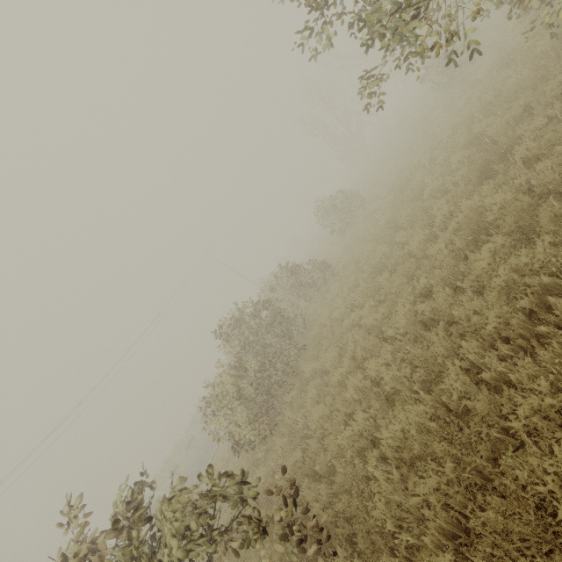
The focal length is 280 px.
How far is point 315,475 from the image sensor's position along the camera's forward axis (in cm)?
611

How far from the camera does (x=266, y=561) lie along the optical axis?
12.0 feet

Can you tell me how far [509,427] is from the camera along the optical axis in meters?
3.12

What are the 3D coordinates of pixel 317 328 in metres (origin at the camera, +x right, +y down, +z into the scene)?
(1.49, 1.95, 11.48)

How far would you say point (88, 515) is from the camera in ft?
13.8

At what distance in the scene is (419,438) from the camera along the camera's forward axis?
3.60 m

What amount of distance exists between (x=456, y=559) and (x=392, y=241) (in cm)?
832

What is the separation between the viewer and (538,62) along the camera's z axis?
23.5 feet

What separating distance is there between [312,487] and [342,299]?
6.51m

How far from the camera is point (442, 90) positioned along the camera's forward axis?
51.1ft

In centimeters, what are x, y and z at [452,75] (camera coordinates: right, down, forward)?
(902, -1077, 1477)

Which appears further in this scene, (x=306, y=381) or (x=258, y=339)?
(x=258, y=339)

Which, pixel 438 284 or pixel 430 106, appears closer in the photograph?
pixel 438 284

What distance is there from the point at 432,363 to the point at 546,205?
2.98 meters

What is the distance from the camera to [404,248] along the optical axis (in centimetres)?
890

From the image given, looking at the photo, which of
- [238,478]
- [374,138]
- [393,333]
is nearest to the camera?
[238,478]

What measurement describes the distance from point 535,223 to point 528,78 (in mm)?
6012

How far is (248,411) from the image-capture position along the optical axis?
9.39 meters

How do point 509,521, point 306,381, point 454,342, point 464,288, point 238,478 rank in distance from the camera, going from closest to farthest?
point 509,521 < point 238,478 < point 454,342 < point 464,288 < point 306,381

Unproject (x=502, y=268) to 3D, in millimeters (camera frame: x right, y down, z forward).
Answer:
(2981, -171, 3777)
